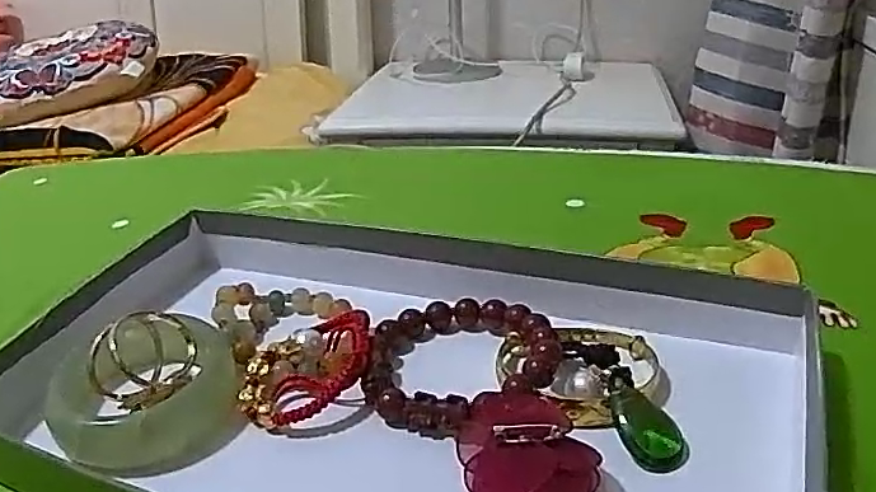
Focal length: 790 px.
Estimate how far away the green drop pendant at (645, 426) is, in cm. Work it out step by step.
Physical size ≈ 3.5 cm
Opposite edges: (621, 384), (672, 471)
Size in the image = √((672 − 621)² + (471 − 384)²) = 101 px
Distance = focal length × physical size / size in the image = 790 × 3.5 / 101 = 27.4 cm
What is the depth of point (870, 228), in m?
0.428
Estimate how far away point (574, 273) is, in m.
0.323
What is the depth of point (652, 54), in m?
1.399
